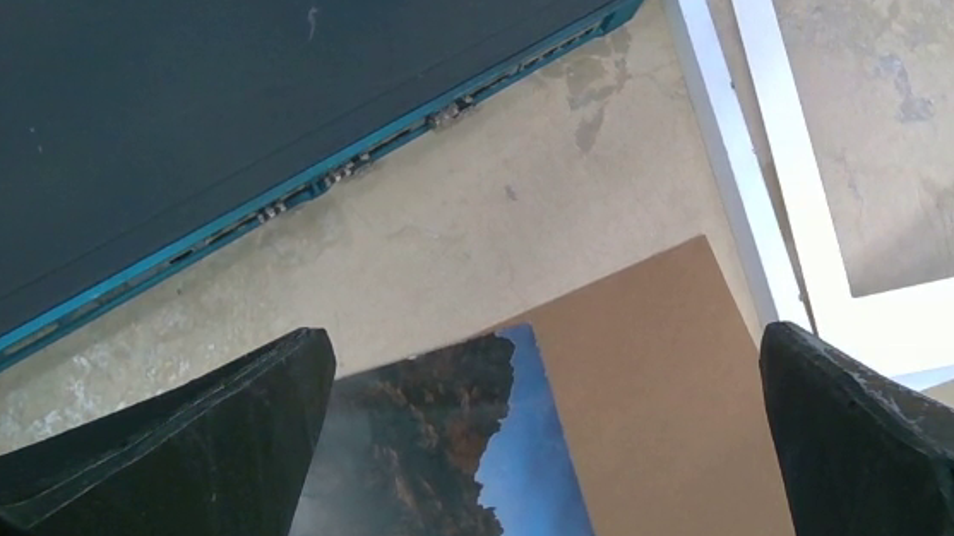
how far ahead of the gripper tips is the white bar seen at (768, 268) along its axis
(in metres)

About 0.198 m, forward only.

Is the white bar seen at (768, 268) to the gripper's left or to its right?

The white bar seen at (768, 268)? right.

